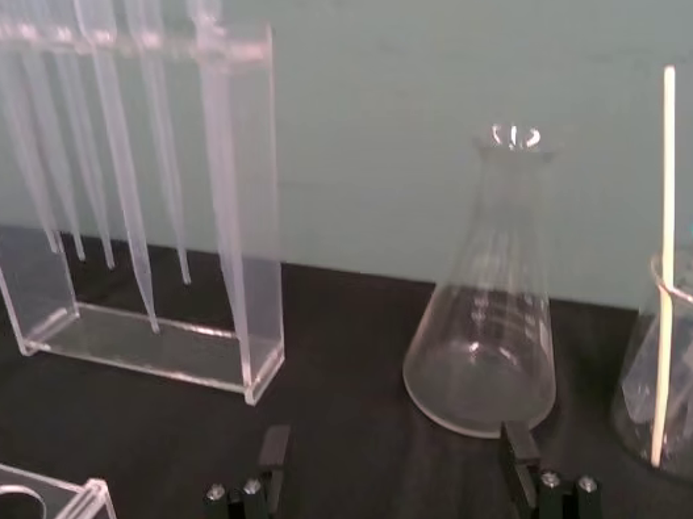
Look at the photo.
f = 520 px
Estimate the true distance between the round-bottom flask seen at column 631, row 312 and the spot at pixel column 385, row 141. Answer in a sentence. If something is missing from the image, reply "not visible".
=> not visible
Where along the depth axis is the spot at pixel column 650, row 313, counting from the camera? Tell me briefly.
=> Maybe 246 millimeters.
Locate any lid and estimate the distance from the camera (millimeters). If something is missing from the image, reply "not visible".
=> not visible
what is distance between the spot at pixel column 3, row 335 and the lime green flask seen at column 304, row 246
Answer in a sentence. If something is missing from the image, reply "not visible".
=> not visible
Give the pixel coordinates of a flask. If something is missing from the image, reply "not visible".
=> column 481, row 358
